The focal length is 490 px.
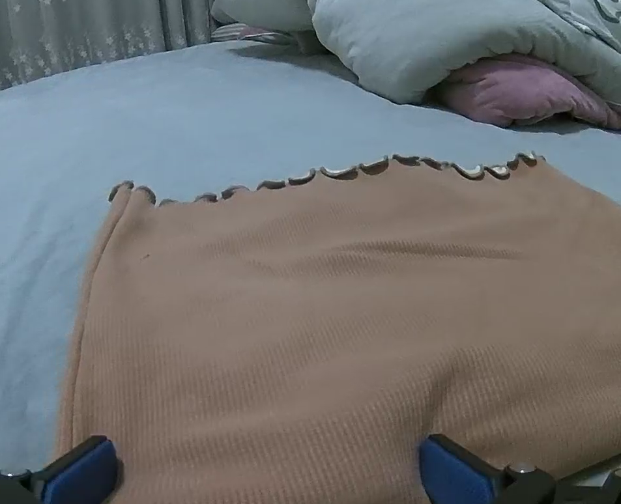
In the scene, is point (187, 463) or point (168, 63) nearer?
point (187, 463)

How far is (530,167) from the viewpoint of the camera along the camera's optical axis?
14.78 inches

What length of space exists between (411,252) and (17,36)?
2235 mm

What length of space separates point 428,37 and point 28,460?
59.2 cm

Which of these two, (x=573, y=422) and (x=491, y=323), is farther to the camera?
(x=491, y=323)

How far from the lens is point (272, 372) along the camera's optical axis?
0.164 m

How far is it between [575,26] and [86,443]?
671 millimetres

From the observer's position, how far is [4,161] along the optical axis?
49.2 centimetres

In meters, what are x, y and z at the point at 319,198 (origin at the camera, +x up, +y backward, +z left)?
(0.034, -0.308, -0.006)

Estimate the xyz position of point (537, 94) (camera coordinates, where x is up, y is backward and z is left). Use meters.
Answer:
(0.198, -0.519, -0.274)

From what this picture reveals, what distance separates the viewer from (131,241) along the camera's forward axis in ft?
0.838

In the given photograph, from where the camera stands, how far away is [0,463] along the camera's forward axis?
0.487 ft

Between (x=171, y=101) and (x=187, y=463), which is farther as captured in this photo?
(x=171, y=101)

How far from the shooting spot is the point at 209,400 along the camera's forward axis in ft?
0.501

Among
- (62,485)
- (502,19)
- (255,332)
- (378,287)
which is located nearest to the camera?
(62,485)

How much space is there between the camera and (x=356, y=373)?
0.161 meters

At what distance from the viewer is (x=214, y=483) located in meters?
0.123

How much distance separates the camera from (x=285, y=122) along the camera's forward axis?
522mm

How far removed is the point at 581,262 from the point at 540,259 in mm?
26

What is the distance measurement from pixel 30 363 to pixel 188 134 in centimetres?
34.8

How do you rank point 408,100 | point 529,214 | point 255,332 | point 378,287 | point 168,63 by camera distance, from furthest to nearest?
point 168,63, point 408,100, point 529,214, point 378,287, point 255,332

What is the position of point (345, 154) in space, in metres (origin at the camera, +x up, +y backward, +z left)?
(0.088, -0.431, -0.032)

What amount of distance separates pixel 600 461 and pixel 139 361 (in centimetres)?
17.9
